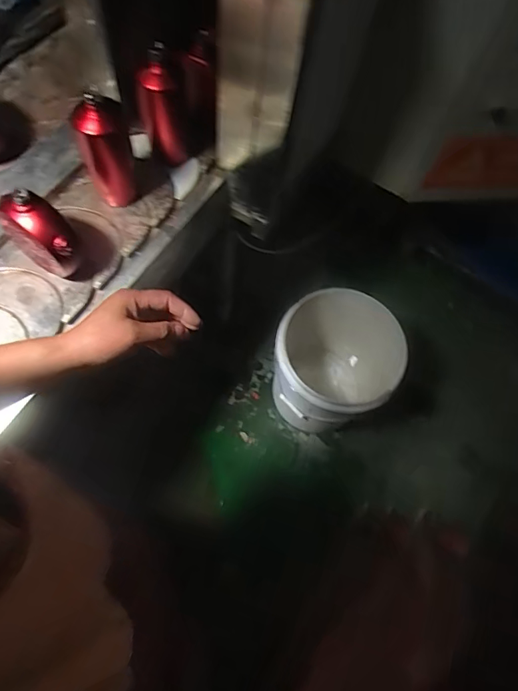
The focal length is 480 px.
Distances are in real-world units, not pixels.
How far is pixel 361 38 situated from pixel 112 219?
0.508 metres

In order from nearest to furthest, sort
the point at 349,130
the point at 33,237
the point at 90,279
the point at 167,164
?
the point at 33,237
the point at 90,279
the point at 167,164
the point at 349,130

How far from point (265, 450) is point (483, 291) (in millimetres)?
834

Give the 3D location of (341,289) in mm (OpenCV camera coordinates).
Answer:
(202, -135, 1175)

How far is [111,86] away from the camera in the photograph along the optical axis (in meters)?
0.891

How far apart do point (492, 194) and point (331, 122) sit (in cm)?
37.5

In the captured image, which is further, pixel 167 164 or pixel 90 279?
pixel 167 164

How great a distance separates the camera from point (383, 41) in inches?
31.78

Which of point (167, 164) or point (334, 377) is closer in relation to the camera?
point (167, 164)

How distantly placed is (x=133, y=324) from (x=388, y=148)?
732mm

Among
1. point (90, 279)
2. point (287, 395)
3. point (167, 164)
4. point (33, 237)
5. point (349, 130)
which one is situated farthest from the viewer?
point (287, 395)

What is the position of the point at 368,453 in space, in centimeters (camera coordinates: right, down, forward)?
(31.9, 31.4, 140.6)

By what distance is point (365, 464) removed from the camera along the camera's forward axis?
1.378 metres

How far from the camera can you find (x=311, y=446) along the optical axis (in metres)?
1.371

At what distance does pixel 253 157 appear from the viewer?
81.8 cm

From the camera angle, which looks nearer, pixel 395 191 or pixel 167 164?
pixel 167 164

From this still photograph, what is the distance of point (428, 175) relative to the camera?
0.969m

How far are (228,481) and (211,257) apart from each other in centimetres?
62.4

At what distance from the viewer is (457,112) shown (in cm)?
85.0

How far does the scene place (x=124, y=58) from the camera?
747 mm

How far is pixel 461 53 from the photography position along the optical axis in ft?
2.513

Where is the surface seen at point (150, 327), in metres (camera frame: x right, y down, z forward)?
(-0.107, -0.017, 0.475)

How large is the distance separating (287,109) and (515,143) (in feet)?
1.434
